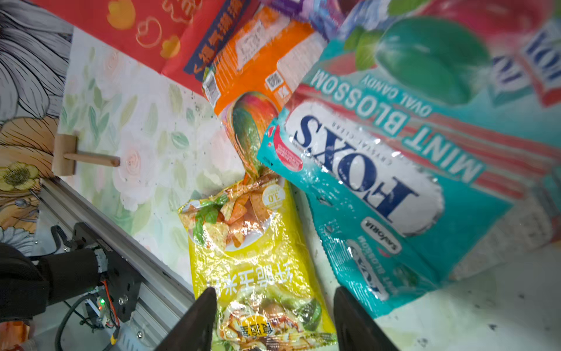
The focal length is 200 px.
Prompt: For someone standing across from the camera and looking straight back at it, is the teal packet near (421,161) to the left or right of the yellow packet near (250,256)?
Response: left

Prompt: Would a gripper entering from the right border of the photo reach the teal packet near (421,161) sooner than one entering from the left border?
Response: yes

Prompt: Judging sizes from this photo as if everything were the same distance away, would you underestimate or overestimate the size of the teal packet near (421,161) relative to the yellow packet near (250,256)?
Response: overestimate

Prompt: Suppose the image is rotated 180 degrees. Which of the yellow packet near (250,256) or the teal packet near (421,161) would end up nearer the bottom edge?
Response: the teal packet

